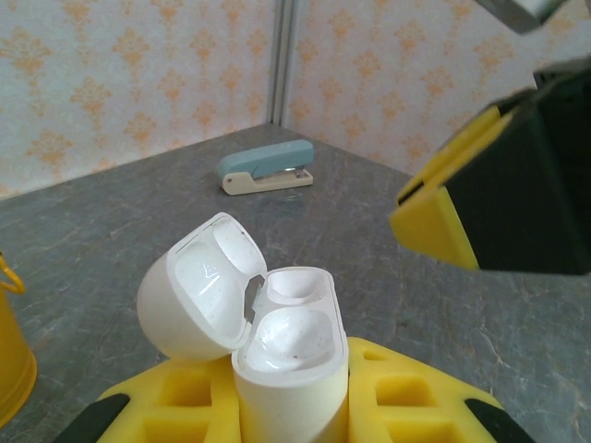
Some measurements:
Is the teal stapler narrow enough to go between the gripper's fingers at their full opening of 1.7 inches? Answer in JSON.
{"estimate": false}
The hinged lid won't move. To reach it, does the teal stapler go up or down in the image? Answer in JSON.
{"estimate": "down"}
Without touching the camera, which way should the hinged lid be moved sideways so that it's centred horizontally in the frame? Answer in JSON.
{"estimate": "right"}
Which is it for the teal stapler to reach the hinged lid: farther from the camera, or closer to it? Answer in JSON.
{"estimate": "closer"}
